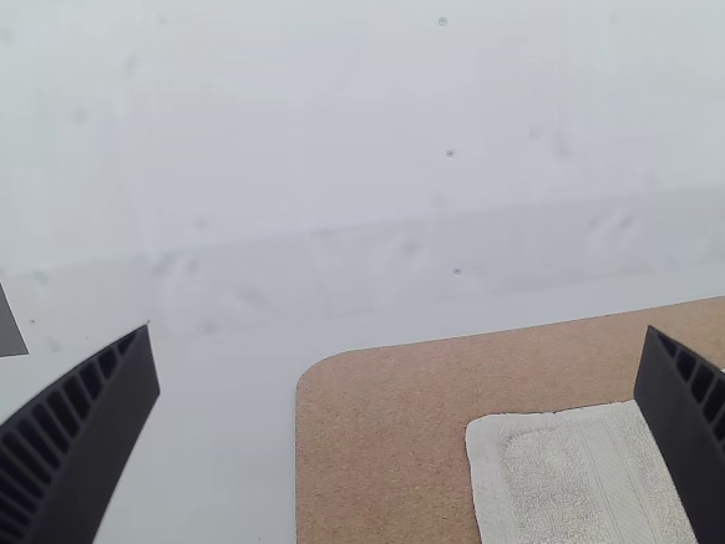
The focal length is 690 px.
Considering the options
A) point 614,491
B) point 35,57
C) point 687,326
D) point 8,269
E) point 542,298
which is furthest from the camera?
point 8,269

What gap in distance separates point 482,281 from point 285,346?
1.283 ft

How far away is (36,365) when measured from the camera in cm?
48.5

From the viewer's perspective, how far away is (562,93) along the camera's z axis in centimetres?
69.9

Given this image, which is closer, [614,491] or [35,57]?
[614,491]

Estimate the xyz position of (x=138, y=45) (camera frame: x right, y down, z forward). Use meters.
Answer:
(-0.239, -0.238, 0.651)

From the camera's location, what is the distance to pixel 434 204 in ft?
2.492

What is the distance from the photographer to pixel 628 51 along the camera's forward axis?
674mm

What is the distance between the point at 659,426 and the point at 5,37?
752 millimetres

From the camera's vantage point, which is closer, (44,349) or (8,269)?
(8,269)

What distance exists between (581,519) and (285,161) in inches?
20.33

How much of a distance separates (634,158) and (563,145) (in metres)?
0.093

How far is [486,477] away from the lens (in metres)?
0.348

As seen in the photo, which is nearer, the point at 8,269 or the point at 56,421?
the point at 56,421

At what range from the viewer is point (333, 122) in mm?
707

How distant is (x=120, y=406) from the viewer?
112 mm

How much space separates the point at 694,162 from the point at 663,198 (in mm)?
62

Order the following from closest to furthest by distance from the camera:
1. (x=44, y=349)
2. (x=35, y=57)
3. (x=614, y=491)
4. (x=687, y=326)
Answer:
(x=614, y=491), (x=687, y=326), (x=35, y=57), (x=44, y=349)

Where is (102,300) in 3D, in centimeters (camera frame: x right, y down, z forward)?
(-32.6, 3.5, 80.0)

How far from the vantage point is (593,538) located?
0.301 m

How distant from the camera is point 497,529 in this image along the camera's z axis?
0.317 meters

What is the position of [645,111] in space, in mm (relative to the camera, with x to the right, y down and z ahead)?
(321, -185, 709)

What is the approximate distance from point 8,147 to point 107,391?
28.29 inches
